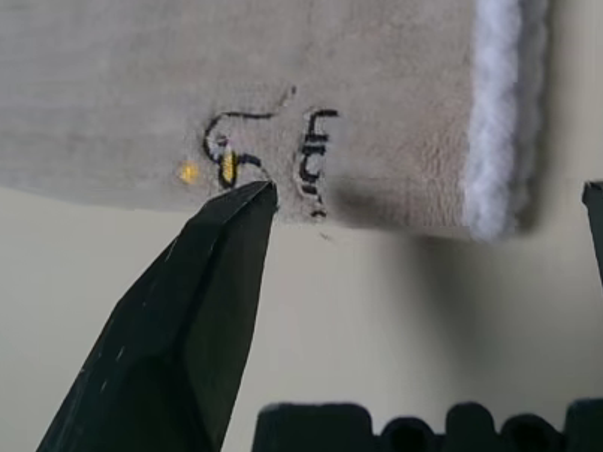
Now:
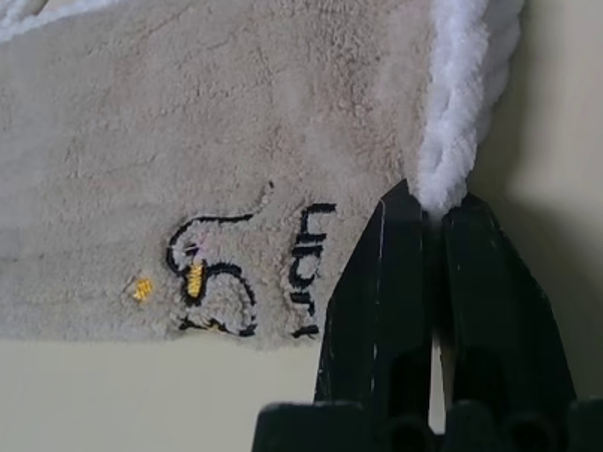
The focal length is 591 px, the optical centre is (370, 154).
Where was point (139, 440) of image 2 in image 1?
hidden
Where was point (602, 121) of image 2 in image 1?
out of view
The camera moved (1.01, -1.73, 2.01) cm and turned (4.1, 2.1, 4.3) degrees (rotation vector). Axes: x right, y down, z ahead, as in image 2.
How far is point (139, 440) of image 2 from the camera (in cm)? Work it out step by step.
Match in image 1: hidden, so can't triangulate
Depth by eye: about 15.0 cm
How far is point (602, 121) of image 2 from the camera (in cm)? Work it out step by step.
Match in image 1: out of view, so can't triangulate
Depth by eye: about 11.1 cm
